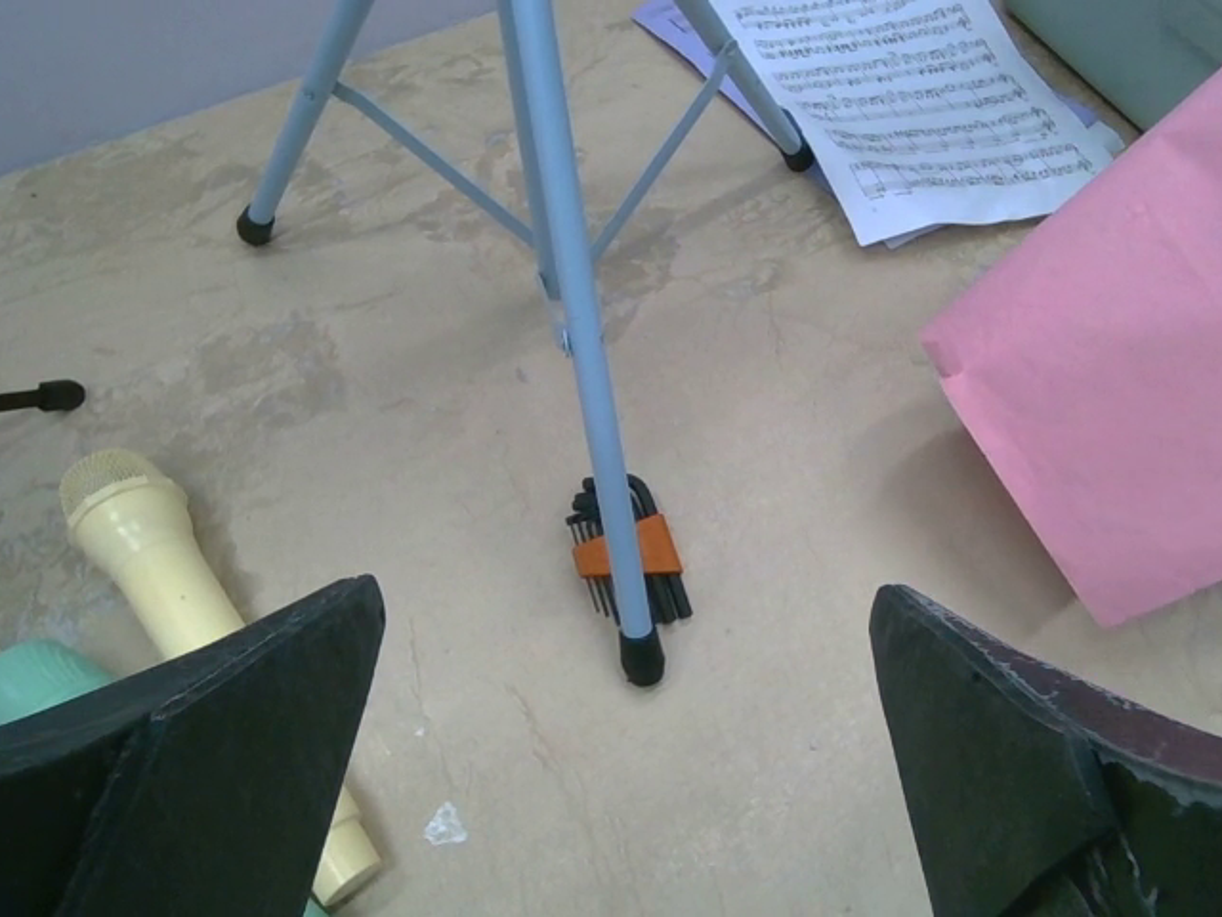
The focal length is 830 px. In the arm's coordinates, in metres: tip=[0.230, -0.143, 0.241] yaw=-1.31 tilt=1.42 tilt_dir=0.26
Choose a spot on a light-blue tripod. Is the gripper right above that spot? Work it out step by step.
Light-blue tripod: pixel (587, 363)
Where the gripper would land: (647, 825)
Offset right in the image ≈ -0.021 m
Offset up in the image ≈ 0.141 m
Image right, in the arm's axes = (cos(yaw), sin(yaw)) = (cos(-1.31), sin(-1.31)) = (0.258, -0.966)
Image up, in the arm's axes = (-sin(yaw), cos(yaw)) = (0.966, 0.258)
Move = offset right × image right + offset up × image up = -0.021 × (0.258, -0.966) + 0.141 × (0.966, 0.258) = (0.131, 0.057) m
Goal = tip + move = (0.230, -0.143) + (0.131, 0.057) = (0.361, -0.086) m
Length of the move = √(0.131² + 0.057²) = 0.143 m
Lined up (within 0.02 m)? 0.143 ≥ 0.02, so no
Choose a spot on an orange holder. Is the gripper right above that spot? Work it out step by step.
Orange holder: pixel (661, 545)
Where the gripper would land: (647, 825)
Offset right in the image ≈ 0.006 m
Offset up in the image ≈ 0.123 m
Image right, in the arm's axes = (cos(yaw), sin(yaw)) = (cos(-1.31), sin(-1.31)) = (0.258, -0.966)
Image up, in the arm's axes = (-sin(yaw), cos(yaw)) = (0.966, 0.258)
Move = offset right × image right + offset up × image up = 0.006 × (0.258, -0.966) + 0.123 × (0.966, 0.258) = (0.120, 0.026) m
Goal = tip + move = (0.230, -0.143) + (0.120, 0.026) = (0.350, -0.117) m
Length of the move = √(0.120² + 0.026²) = 0.123 m
Lined up (within 0.02 m)? 0.123 ≥ 0.02, so no
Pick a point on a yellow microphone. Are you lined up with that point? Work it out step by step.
Yellow microphone: pixel (161, 564)
Where the gripper would land: (647, 825)
Offset right in the image ≈ -0.216 m
Offset up in the image ≈ 0.099 m
Image right, in the arm's axes = (cos(yaw), sin(yaw)) = (cos(-1.31), sin(-1.31)) = (0.258, -0.966)
Image up, in the arm's axes = (-sin(yaw), cos(yaw)) = (0.966, 0.258)
Move = offset right × image right + offset up × image up = -0.216 × (0.258, -0.966) + 0.099 × (0.966, 0.258) = (0.040, 0.234) m
Goal = tip + move = (0.230, -0.143) + (0.040, 0.234) = (0.270, 0.091) m
Length of the move = √(0.040² + 0.234²) = 0.237 m
Lined up (within 0.02 m)? 0.237 ≥ 0.02, so no
